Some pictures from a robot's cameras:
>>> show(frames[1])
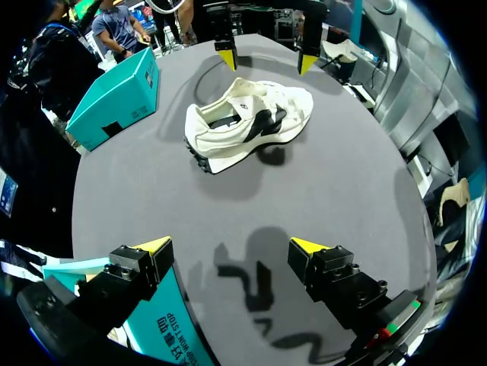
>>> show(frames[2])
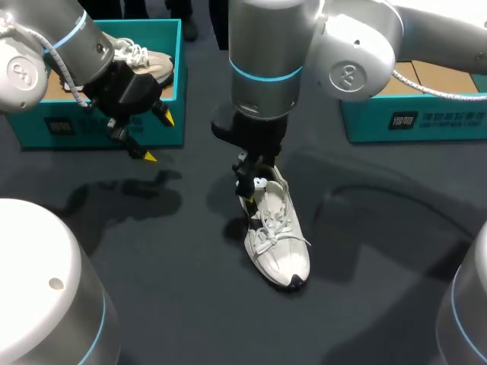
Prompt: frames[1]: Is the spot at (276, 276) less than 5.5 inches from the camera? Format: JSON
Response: {"answer": false}

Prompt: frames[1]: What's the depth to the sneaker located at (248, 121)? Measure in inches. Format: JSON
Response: {"answer_in": 9.3}

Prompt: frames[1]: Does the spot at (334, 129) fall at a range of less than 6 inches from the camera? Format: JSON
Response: {"answer": false}

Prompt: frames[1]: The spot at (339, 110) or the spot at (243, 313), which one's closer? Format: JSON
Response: {"answer": "spot at (243, 313)"}

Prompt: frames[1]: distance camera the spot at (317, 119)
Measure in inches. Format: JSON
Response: {"answer_in": 13.2}

